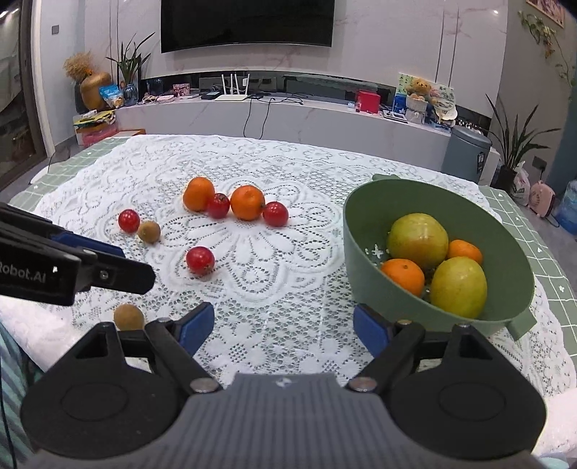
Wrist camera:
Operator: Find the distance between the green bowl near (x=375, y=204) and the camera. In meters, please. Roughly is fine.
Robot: 0.27
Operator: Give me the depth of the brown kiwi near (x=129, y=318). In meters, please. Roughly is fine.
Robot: 0.20
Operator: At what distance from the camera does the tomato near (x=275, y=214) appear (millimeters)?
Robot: 321
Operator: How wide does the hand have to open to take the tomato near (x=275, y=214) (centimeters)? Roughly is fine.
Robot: 3
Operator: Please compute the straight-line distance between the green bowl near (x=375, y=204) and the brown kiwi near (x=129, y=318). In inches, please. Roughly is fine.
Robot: 10
